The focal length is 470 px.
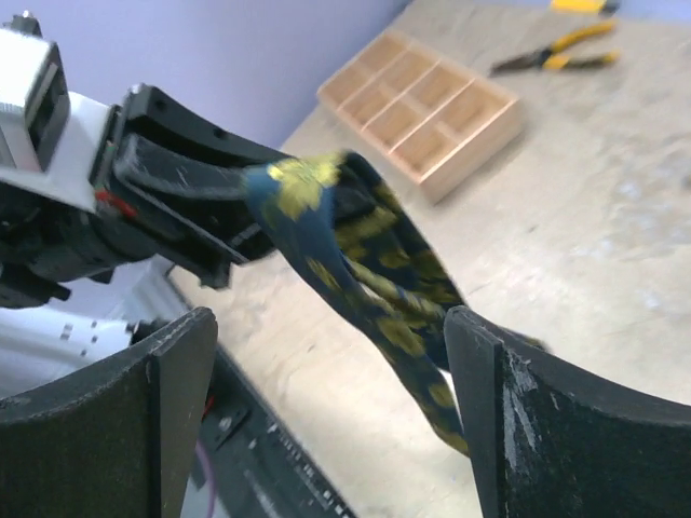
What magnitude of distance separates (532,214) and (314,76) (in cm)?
50.3

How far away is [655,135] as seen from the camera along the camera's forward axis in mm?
540

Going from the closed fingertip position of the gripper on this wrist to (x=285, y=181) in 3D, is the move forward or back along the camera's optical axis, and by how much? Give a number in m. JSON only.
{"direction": "forward", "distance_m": 0.082}

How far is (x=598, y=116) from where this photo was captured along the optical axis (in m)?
0.585

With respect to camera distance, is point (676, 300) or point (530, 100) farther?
point (530, 100)

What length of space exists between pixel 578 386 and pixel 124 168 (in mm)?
199

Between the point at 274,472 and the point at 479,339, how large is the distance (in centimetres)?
50.0

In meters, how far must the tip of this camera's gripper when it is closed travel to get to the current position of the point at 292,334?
0.502

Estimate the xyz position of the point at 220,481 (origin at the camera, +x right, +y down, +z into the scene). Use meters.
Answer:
(-0.155, 0.276, 0.570)

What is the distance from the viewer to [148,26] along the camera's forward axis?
2.244ft

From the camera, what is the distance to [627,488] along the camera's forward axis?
60mm

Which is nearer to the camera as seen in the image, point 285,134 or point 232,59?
point 232,59

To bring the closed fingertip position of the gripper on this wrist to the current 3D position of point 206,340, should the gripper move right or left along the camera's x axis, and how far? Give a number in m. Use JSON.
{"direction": "left", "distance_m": 0.036}

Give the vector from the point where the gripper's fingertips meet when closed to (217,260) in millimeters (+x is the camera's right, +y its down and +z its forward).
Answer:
(-69, -17, 121)

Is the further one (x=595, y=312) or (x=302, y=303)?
(x=302, y=303)

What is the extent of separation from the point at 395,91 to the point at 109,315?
0.635 m

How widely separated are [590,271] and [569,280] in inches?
0.87

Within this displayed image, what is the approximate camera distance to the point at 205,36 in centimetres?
73.5

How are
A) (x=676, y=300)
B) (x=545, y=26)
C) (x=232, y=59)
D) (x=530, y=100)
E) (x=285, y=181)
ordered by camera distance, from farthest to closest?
1. (x=232, y=59)
2. (x=545, y=26)
3. (x=530, y=100)
4. (x=676, y=300)
5. (x=285, y=181)

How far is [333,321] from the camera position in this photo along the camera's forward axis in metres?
0.618

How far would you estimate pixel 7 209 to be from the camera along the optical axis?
24.7 cm

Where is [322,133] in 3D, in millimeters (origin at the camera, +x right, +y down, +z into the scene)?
(-41, -218, 818)

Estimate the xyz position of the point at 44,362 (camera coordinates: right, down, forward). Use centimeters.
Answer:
(-33.9, 11.6, 51.4)

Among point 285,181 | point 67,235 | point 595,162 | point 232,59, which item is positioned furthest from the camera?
point 232,59

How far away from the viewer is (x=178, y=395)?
0.112 meters

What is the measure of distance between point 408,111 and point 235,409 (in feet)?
1.601

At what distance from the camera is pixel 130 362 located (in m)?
0.095
